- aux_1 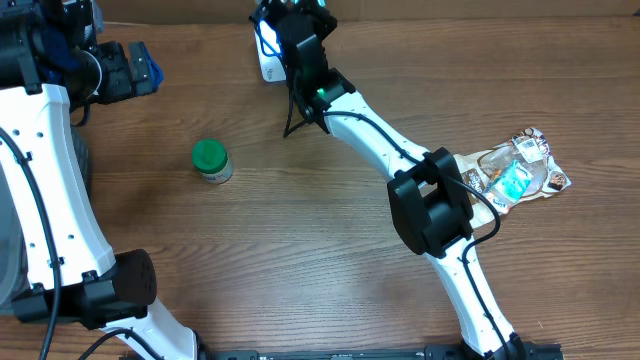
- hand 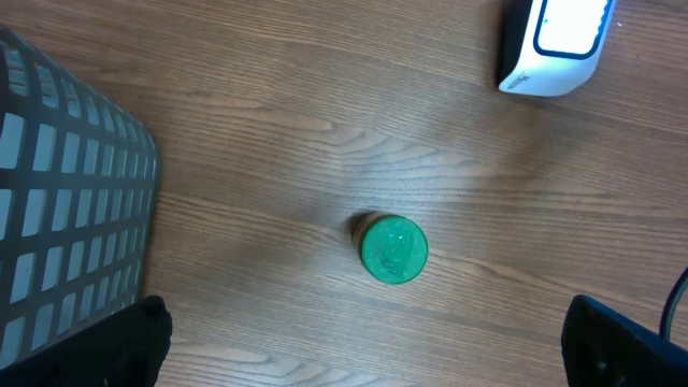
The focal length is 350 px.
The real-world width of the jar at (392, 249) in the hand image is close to 6.5 cm.
